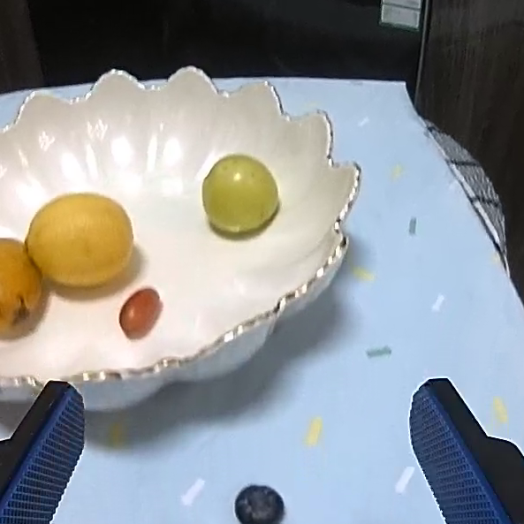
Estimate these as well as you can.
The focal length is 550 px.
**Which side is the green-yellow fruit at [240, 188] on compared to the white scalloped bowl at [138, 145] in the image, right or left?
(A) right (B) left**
A

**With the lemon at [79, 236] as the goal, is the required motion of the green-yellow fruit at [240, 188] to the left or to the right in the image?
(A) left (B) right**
A

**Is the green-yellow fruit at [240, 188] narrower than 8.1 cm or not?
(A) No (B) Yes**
B

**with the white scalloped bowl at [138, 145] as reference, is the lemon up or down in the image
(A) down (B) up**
A

